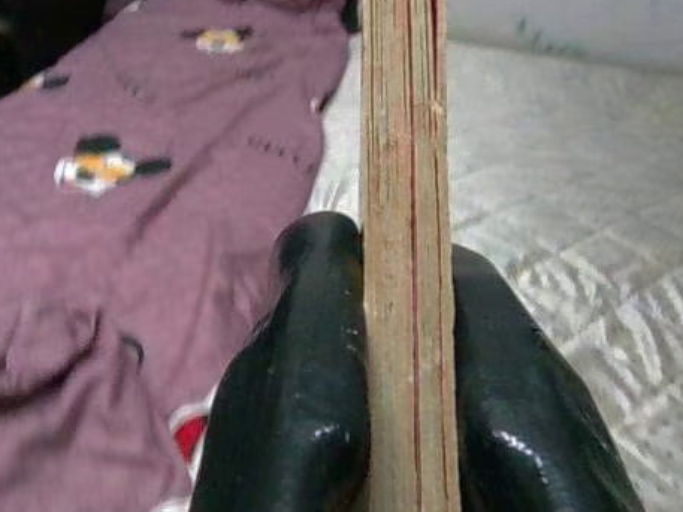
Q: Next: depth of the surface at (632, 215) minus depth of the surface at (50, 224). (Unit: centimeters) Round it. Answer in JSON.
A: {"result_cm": 18}
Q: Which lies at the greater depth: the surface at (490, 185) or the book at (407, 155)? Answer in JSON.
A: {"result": "surface at (490, 185)"}
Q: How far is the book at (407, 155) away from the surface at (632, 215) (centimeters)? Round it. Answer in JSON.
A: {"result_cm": 83}
